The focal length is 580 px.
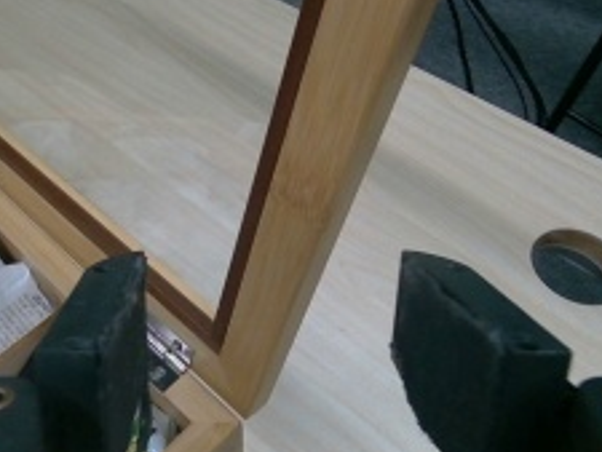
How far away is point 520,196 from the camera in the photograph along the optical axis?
36.8 cm

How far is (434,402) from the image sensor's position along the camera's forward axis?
8.8 centimetres

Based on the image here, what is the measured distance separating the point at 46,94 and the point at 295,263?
0.314 meters

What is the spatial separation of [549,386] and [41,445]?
0.194ft

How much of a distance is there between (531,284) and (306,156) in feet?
0.757

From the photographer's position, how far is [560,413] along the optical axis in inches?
2.93

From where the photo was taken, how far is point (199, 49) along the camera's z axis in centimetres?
43.0

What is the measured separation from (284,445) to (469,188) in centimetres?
19.4

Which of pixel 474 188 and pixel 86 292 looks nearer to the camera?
pixel 86 292

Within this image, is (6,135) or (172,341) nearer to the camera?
(172,341)

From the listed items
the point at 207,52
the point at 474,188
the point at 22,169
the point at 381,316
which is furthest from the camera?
the point at 207,52

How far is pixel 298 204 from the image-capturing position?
0.147 meters

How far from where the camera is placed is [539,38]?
1.541m

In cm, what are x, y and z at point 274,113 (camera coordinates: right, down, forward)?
(-0.7, -2.7, 14.3)

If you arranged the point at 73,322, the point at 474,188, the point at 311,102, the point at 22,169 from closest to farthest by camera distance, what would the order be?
the point at 73,322 → the point at 311,102 → the point at 22,169 → the point at 474,188

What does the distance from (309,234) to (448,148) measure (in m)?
0.261

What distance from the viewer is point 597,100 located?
1.390 m

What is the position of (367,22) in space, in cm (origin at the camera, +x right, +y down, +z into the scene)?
(1.3, -4.0, 12.0)

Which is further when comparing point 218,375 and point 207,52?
point 207,52

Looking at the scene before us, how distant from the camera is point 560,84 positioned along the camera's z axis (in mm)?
1435

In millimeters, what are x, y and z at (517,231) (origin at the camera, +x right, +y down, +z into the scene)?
(122, 4, 352)

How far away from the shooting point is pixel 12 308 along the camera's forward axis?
230 mm
